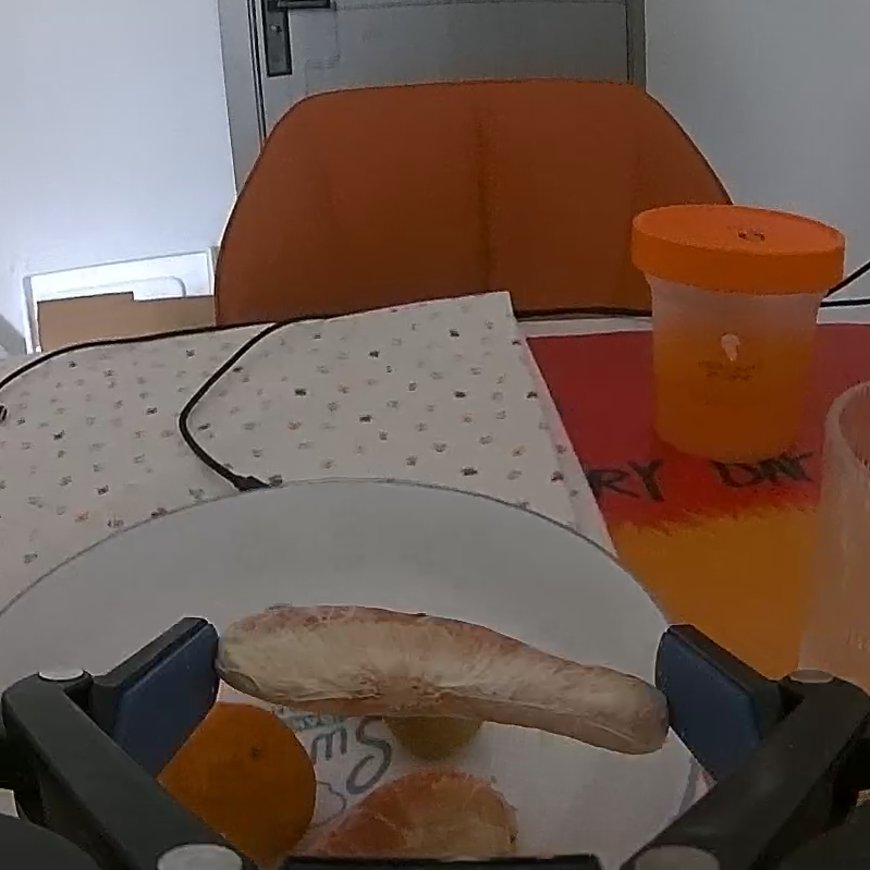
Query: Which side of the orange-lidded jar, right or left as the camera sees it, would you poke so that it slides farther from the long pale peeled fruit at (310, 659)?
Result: Left.
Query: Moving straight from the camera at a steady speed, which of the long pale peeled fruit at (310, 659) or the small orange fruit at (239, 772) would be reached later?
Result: The small orange fruit.
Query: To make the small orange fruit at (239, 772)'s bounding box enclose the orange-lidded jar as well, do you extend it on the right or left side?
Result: Right.
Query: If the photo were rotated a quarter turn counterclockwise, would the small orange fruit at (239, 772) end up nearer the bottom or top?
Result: Bottom.
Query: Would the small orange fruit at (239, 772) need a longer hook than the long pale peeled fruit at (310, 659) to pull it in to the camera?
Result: Yes.
